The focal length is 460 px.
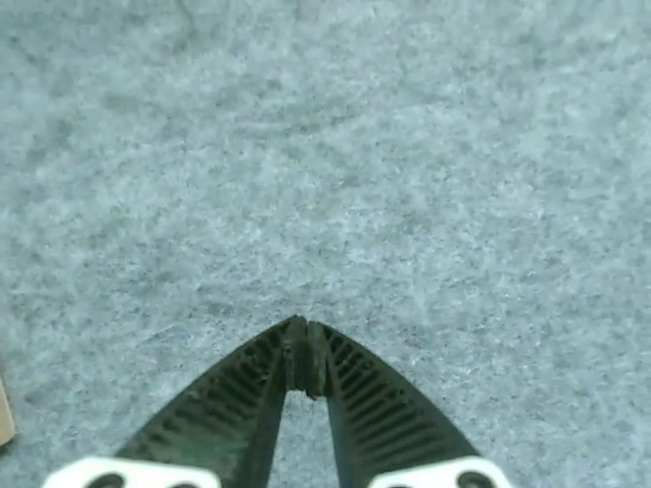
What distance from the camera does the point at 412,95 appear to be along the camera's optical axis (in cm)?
15.5

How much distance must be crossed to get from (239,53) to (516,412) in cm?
15.3

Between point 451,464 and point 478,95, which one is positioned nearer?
point 451,464

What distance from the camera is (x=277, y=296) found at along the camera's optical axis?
0.154 metres

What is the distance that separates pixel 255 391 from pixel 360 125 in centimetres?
9.6

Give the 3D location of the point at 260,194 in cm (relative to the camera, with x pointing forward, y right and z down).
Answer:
(15.5, -2.6, -1.7)

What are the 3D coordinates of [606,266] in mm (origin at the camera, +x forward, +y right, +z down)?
(153, 90, 7)

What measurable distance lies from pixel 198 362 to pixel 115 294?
3.6 cm

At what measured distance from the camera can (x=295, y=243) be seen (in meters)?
0.154

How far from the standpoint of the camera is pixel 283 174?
15.5cm

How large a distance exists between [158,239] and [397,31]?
107 millimetres

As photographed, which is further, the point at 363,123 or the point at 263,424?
the point at 363,123

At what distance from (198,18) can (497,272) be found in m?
0.132

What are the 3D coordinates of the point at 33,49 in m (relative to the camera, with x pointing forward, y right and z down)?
(0.155, -0.103, -0.066)

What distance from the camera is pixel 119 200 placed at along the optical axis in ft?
0.508

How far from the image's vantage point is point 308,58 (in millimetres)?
155

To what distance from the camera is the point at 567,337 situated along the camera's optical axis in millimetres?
154

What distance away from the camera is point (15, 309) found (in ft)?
0.508

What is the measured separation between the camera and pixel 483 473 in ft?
0.249

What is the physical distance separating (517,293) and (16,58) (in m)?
0.187

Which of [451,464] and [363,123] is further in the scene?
[363,123]
